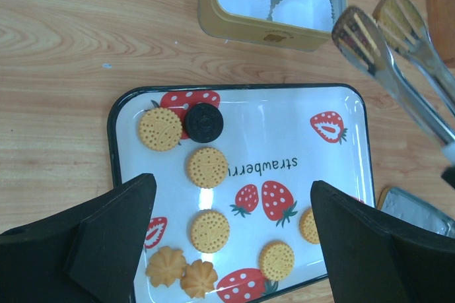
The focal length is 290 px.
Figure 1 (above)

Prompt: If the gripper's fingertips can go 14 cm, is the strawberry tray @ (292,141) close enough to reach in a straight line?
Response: no

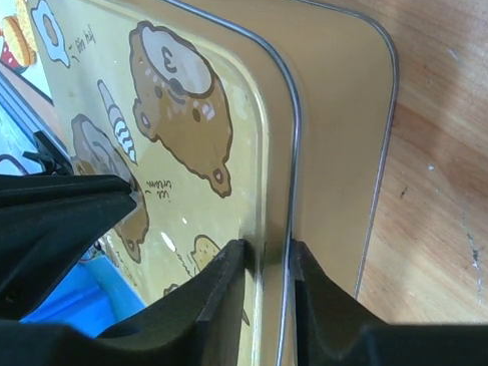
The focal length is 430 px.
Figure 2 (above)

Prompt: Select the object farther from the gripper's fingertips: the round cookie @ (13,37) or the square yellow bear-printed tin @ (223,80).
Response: round cookie

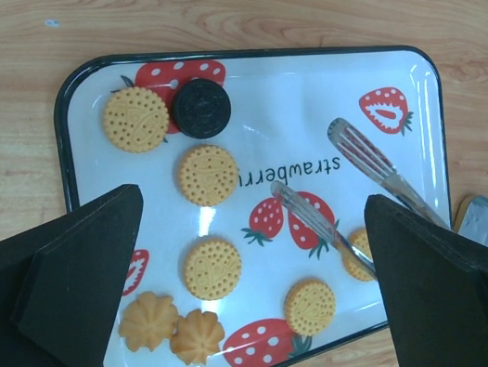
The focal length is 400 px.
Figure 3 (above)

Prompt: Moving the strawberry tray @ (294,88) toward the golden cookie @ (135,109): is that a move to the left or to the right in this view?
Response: left

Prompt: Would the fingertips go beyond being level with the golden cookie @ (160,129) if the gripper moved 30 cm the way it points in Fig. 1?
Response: yes

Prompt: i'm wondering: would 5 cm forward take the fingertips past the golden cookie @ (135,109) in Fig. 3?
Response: no

